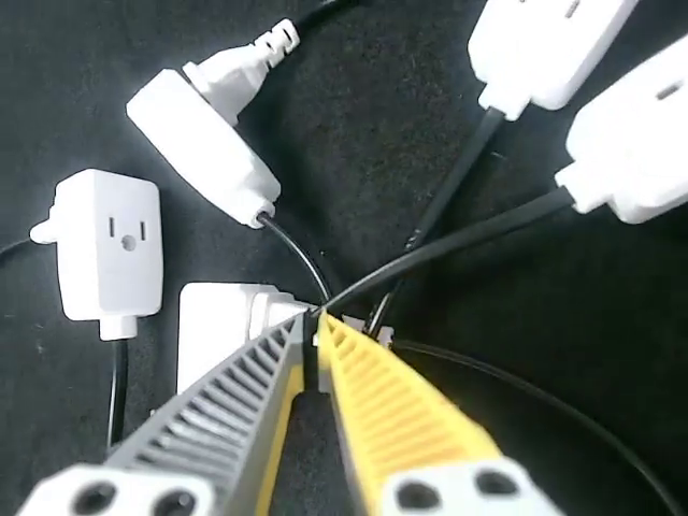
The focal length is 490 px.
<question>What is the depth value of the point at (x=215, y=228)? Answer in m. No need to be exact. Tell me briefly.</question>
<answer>The depth of the point at (x=215, y=228) is 0.17 meters.</answer>
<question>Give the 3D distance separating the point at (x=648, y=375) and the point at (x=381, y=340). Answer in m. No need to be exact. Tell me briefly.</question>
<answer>The 3D distance between the point at (x=648, y=375) and the point at (x=381, y=340) comes to 0.06 meters.</answer>
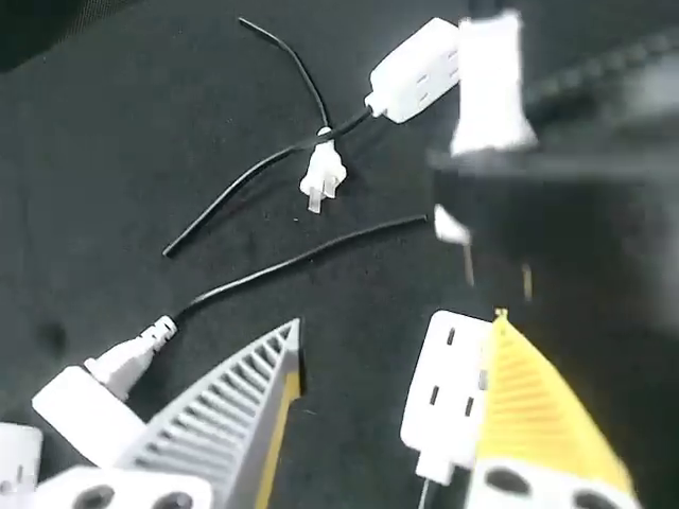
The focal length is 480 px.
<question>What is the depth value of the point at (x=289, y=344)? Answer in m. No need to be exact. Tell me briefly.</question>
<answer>The depth of the point at (x=289, y=344) is 0.11 meters.</answer>
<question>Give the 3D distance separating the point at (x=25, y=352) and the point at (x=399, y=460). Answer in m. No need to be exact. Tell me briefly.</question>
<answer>The 3D distance between the point at (x=25, y=352) and the point at (x=399, y=460) comes to 0.18 meters.</answer>
